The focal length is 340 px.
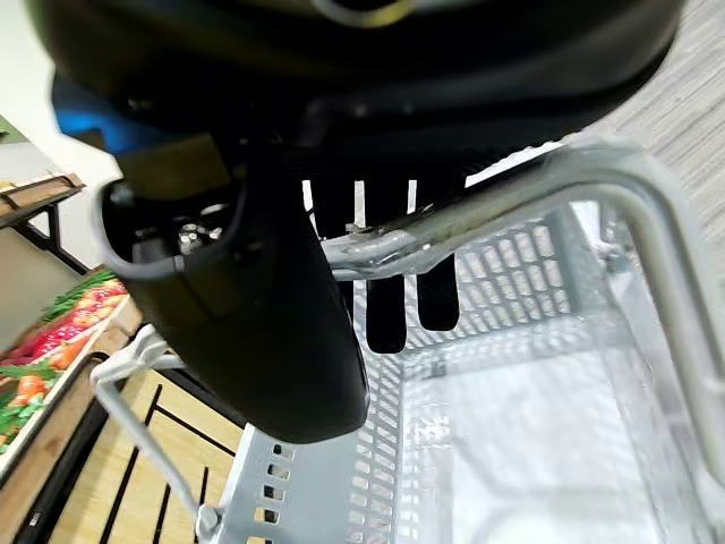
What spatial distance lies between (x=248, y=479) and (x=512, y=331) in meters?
0.28

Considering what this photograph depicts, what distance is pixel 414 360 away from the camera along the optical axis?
39.6 cm

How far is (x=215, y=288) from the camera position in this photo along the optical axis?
52 millimetres

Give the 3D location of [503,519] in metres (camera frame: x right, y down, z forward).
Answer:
(0.116, 0.192, 0.278)

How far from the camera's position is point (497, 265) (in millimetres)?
318

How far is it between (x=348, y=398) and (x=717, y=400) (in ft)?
0.28

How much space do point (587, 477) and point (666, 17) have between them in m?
0.31

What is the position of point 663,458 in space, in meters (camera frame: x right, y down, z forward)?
(0.199, 0.115, 0.223)

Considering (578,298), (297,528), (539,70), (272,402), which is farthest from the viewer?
(578,298)

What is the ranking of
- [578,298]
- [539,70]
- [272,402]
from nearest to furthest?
[539,70]
[272,402]
[578,298]

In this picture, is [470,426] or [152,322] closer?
[152,322]

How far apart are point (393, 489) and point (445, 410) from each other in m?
0.09

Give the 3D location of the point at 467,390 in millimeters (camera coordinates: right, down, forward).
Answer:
(109, 110, 350)

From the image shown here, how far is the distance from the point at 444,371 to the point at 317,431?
31.8cm

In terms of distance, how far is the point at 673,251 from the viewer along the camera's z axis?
0.219 ft

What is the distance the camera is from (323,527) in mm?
252

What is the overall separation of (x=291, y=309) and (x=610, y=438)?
1.049 ft

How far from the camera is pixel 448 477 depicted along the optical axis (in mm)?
312

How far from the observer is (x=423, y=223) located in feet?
0.25

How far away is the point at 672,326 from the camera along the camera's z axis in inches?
2.93

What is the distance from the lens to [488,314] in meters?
0.36

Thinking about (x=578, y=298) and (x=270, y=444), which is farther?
(x=578, y=298)
